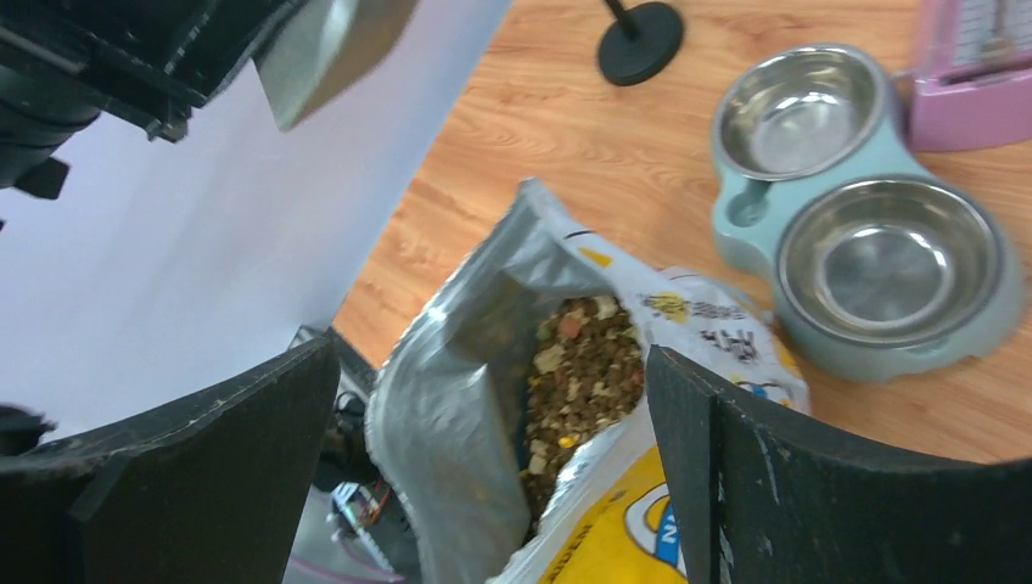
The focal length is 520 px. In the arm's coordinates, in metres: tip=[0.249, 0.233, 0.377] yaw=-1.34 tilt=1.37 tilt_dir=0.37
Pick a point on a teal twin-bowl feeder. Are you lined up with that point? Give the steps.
Teal twin-bowl feeder: pixel (882, 254)
Where the gripper would land if it went straight down: (760, 471)
Gap right in the picture: about 0.122 m
Gap up in the picture: about 0.149 m
Picture right, in the arm's axes = (cos(yaw), sin(yaw)) = (cos(-1.34), sin(-1.34)) = (0.229, -0.973)
Picture up, in the arm's axes = (-sin(yaw), cos(yaw)) = (0.973, 0.229)
Move = gap right * picture right + gap up * picture up = 0.122 * (0.229, -0.973) + 0.149 * (0.973, 0.229) = (0.173, -0.085) m
Goal = tip + move = (0.249, 0.233) + (0.173, -0.085) = (0.422, 0.148) m
Length of the move = sqrt(0.173^2 + (-0.085)^2) = 0.193 m
Lined up (within 0.02 m)? 0.193 >= 0.02, so no
